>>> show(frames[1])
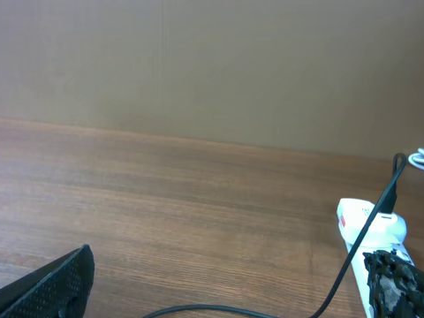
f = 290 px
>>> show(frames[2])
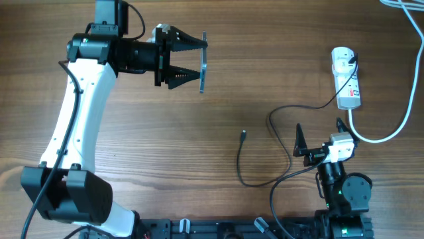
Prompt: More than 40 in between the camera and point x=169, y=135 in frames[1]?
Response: no

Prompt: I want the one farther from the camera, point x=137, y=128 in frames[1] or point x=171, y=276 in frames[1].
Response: point x=137, y=128 in frames[1]

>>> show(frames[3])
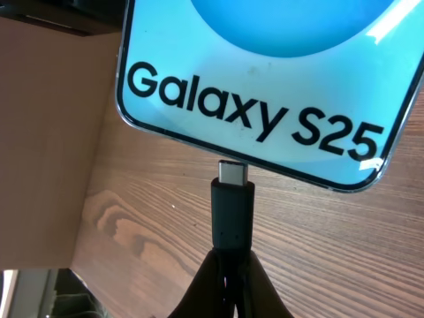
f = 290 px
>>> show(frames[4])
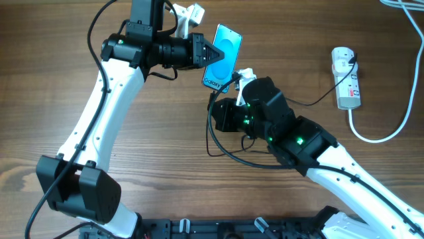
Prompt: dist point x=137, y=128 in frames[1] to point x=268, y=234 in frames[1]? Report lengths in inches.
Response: 16.4

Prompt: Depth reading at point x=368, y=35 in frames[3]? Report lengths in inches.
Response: 2.8

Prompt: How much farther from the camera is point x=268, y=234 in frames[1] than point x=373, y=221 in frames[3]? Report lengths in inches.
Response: 3.9

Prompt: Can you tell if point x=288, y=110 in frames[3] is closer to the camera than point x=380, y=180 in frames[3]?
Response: yes

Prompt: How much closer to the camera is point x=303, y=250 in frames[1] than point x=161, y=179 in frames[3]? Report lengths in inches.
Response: 8.1

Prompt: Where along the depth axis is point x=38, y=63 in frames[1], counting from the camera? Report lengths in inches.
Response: 25.3

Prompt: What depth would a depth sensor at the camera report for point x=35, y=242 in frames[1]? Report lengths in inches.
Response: 13.9

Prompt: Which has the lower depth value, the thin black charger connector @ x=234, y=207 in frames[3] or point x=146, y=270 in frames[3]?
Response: thin black charger connector @ x=234, y=207 in frames[3]

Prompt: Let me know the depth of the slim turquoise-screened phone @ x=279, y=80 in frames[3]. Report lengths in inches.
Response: 3.1

